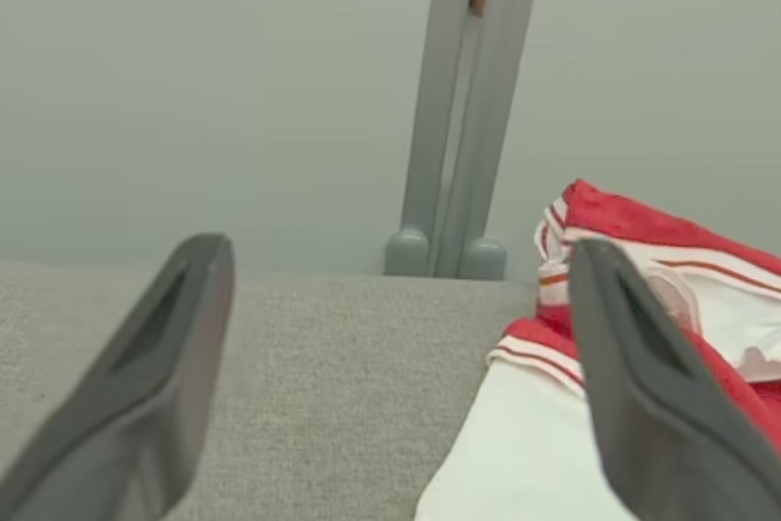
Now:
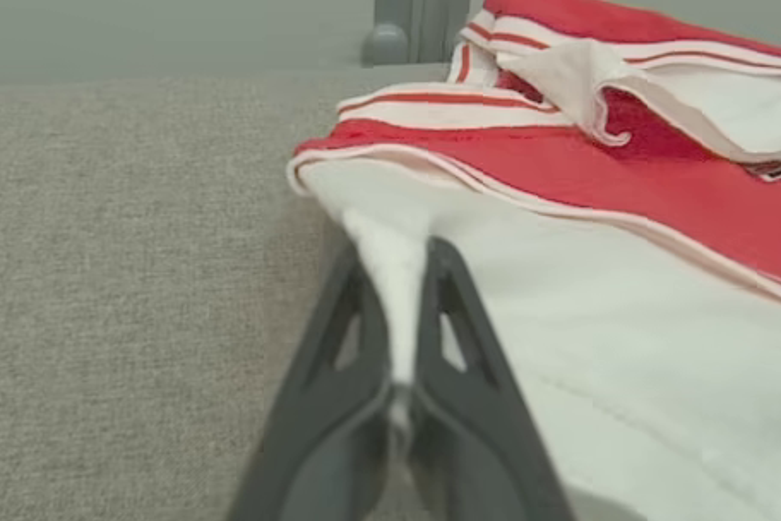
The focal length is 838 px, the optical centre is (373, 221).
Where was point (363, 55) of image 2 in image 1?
[386, 258]
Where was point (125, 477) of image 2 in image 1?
out of view
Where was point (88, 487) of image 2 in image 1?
out of view
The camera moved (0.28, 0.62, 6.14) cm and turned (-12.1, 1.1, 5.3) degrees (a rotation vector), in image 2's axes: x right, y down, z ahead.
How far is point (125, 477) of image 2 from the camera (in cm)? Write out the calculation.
Same point in image 1: out of view, so can't triangulate
Depth ≈ 18.9 cm
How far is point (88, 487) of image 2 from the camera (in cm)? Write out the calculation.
Same point in image 1: out of view, so can't triangulate
Depth ≈ 18.7 cm
